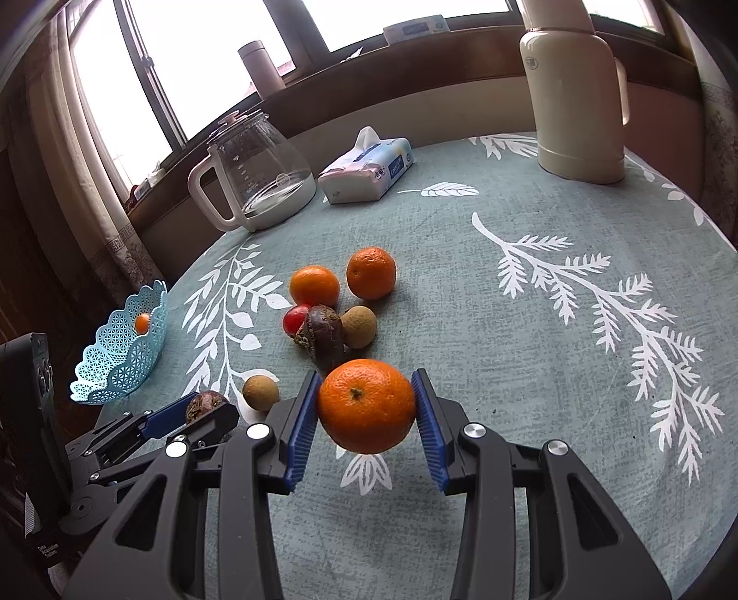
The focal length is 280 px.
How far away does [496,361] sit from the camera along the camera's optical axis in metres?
0.145

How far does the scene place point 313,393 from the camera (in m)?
0.103

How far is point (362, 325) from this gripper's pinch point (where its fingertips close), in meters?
0.055

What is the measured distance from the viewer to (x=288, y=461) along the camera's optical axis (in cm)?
6.8

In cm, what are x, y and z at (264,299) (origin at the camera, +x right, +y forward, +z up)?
(-10.6, 27.9, 0.5)

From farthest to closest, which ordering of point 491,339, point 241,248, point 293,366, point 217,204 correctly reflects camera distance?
point 217,204 > point 241,248 > point 293,366 > point 491,339

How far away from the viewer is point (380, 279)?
0.202m

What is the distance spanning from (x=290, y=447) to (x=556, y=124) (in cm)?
36.6

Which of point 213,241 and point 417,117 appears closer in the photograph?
point 417,117

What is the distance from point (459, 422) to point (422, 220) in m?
0.221

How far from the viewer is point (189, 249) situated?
0.826 metres

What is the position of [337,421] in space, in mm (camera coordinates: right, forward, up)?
(-11, 97, -43)

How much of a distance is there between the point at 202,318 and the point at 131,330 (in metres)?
0.180

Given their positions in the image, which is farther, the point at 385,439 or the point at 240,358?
the point at 240,358

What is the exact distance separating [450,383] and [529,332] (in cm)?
5.6

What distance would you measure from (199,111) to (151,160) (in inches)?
11.39

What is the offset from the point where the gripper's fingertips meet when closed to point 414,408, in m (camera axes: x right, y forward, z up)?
(0.017, -0.027, -0.003)

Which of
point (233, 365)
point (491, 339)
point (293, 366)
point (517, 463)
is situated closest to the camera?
point (517, 463)

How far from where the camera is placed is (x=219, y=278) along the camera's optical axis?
14.10 inches

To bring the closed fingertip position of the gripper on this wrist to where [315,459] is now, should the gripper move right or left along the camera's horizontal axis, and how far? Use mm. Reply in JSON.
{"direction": "left", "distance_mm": 30}

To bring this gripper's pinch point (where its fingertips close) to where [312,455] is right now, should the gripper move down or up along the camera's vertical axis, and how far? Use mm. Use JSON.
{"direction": "down", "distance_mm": 50}

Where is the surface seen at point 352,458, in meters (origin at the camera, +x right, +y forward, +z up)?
(-0.008, 0.136, -0.082)

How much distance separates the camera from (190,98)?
605 mm

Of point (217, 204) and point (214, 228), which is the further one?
point (214, 228)

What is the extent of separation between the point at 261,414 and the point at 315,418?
3.83 inches

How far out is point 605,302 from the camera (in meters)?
0.134

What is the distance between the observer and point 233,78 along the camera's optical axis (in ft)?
1.848
